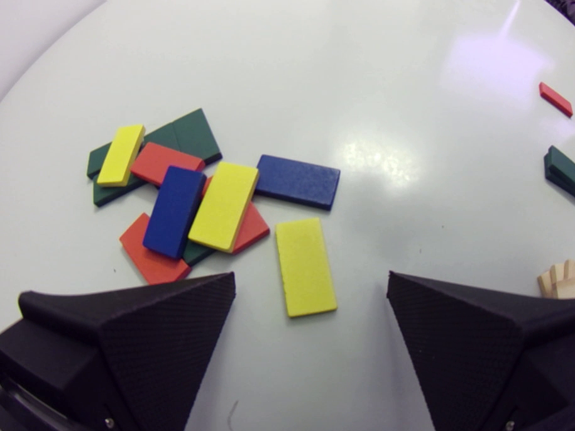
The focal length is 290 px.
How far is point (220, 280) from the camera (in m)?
0.100
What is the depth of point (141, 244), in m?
0.123
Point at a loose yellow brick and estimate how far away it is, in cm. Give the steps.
Location: (304, 267)
Edge pixels: (298, 220), (313, 314)
Apparent span = sqrt((313 - 298)^2 + (314 - 220)^2) = 95 px
Real span: about 4.2 cm
Distance = focal length * real span / apparent span = 290 * 4.2 / 95 = 12.8 cm
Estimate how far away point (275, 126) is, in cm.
16.1
